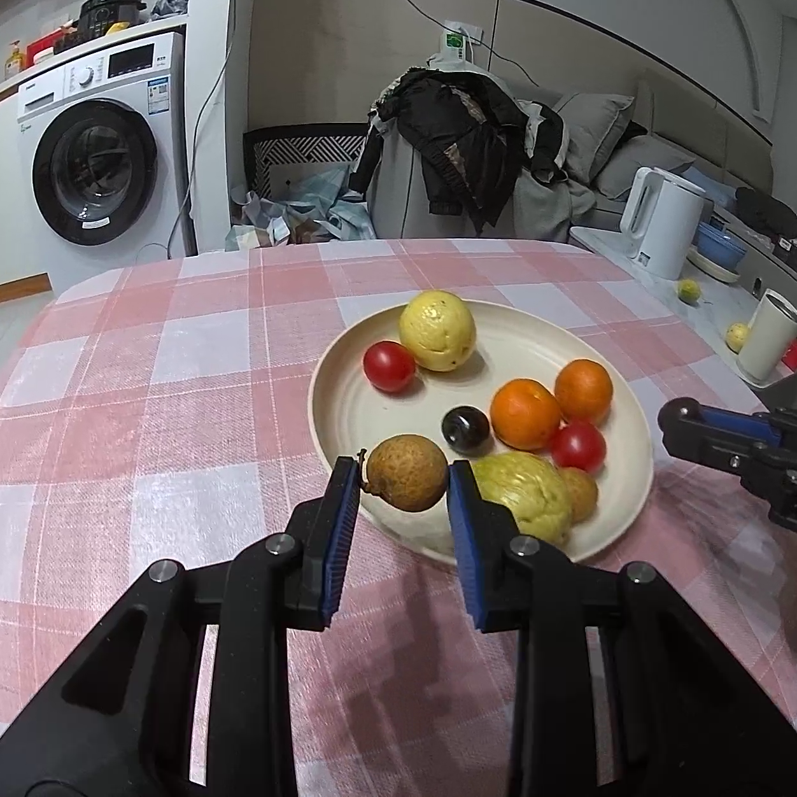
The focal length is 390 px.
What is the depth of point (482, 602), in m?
0.07
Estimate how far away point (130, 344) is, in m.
0.25
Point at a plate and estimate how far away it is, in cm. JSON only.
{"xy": [351, 416], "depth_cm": 21.5}
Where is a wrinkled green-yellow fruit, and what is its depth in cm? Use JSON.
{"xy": [521, 482], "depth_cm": 13.8}
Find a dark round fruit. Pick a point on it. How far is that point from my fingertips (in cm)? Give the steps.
Where the fingertips would meet: pixel (401, 470), depth ≈ 13.1 cm
Dark round fruit: pixel (464, 427), depth ≈ 19.3 cm
Forward = object depth - fingertip depth = 19.3 - 13.1 = 6.2 cm
Right of the fingertips ≈ 3.1 cm
Down from the fingertips ≈ -0.5 cm
Distance = √(forward² + right² + down²) = √(6.2² + 3.1² + (-0.5)²) = 6.9 cm
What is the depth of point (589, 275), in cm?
41.3
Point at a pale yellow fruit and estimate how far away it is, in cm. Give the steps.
Pixel: (436, 321)
Edge pixels: (413, 298), (464, 362)
Apparent span = √((464 - 413)² + (362 - 298)²) = 82 px
Real span ≈ 4.9 cm
Depth = focal length · real span / apparent span = 390 · 4.9 / 82 = 23.3 cm
